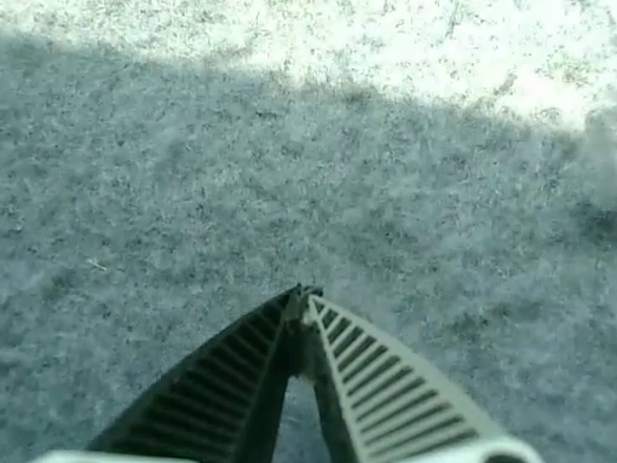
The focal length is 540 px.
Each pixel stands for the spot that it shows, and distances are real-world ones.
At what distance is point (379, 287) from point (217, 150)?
2.63 inches

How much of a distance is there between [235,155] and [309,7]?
5.9 cm

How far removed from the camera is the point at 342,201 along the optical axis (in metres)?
0.170

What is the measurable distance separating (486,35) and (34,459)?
0.189 m

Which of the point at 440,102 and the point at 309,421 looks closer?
the point at 309,421

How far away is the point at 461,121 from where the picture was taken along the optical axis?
0.574ft

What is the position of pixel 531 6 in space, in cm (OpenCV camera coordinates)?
(7.7, -7.8, 18.3)

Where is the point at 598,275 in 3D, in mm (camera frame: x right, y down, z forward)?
(88, 13, 163)

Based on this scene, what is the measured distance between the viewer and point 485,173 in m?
0.171

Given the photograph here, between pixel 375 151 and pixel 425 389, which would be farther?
pixel 375 151

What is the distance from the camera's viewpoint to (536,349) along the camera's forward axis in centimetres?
15.9

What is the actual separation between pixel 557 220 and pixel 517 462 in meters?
0.110

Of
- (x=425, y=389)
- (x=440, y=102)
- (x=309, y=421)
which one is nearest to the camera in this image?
(x=425, y=389)

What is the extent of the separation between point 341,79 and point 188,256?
0.249ft

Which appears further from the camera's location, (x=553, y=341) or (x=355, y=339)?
(x=553, y=341)

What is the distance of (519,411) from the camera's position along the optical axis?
155 mm

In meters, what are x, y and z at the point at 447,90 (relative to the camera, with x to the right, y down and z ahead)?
(0.046, -0.047, 0.178)

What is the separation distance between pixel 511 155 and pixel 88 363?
14.3cm

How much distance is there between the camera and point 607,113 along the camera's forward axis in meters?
0.174

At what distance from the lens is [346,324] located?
4.61 inches

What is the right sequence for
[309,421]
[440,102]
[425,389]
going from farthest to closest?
[440,102]
[309,421]
[425,389]

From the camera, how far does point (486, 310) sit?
16.2 cm

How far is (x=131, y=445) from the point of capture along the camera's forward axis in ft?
0.275
